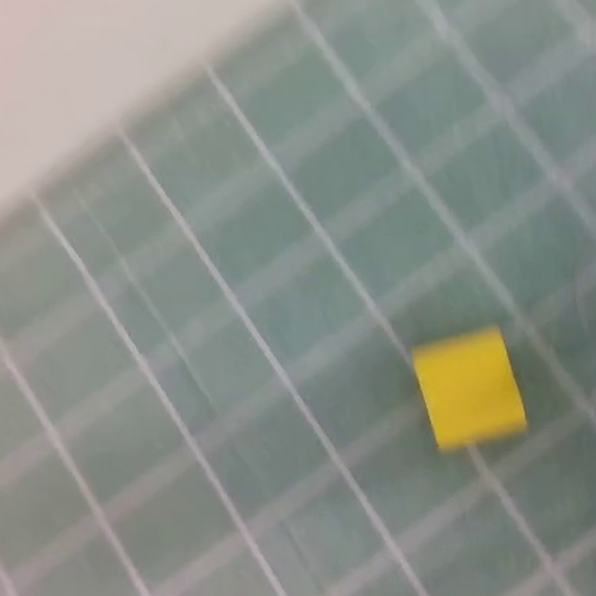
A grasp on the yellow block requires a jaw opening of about 3.5 centimetres.
